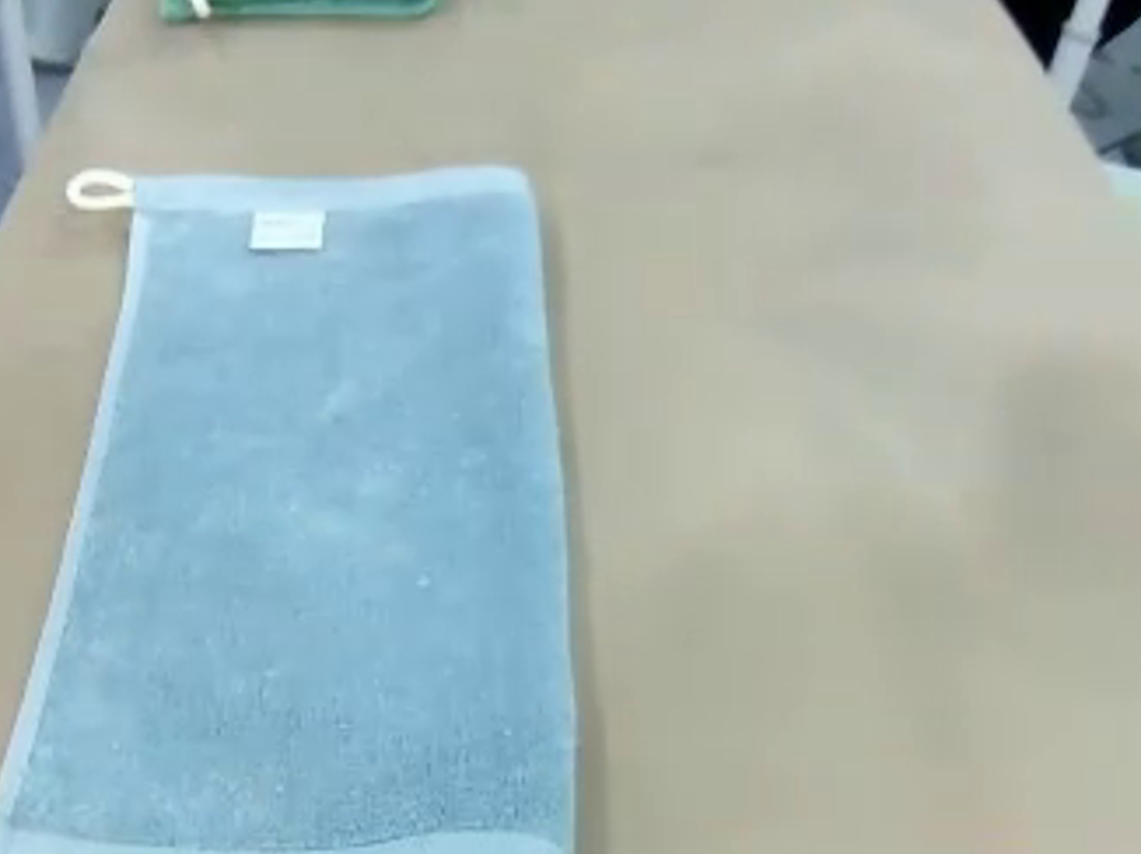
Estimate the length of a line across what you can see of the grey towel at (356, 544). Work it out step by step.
Physical span ≈ 18.1 cm
Endpoints: (66, 534), (570, 553)
Span in pixels = √((570 - 66)² + (553 - 534)²) = 504 px
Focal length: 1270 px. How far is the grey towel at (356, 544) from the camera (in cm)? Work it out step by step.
Depth = focal length · physical span / span in pixels = 1270 · 18.1 / 504 = 45.6 cm
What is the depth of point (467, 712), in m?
0.410
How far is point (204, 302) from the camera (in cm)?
52.5
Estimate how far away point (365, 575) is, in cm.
44.0
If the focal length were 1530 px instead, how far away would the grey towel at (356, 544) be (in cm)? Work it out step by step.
Depth = focal length · physical span / span in pixels = 1530 · 18.1 / 504 = 54.9 cm
